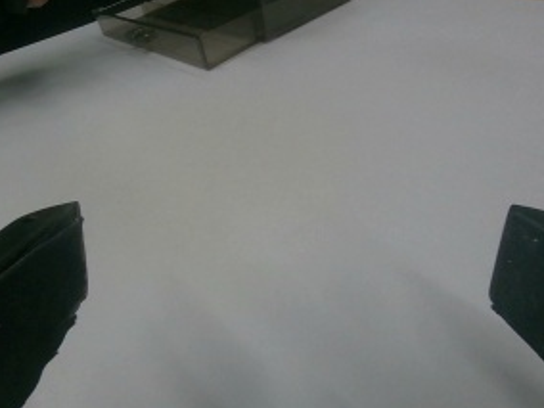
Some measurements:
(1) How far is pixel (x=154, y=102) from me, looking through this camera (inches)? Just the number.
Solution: 13.1
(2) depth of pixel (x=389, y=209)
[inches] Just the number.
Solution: 8.1
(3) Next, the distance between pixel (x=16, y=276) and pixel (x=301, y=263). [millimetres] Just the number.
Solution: 135
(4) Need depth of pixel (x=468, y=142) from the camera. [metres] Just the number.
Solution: 0.235
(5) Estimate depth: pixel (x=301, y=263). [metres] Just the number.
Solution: 0.187
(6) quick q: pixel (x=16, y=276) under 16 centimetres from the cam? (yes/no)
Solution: Yes
